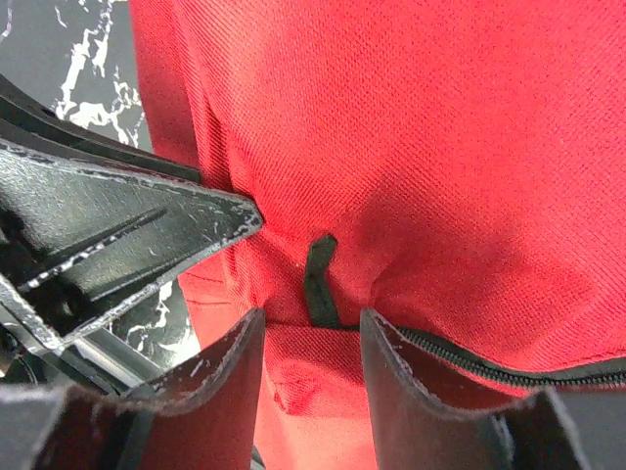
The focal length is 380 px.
**Distance to pixel (97, 386) exceeds distance to pixel (159, 69) by how much in inches?**
7

**What distance separates pixel (440, 217) from the camera in inches?**
5

**How distant is pixel (159, 69) from pixel (385, 25) in inches?**
4

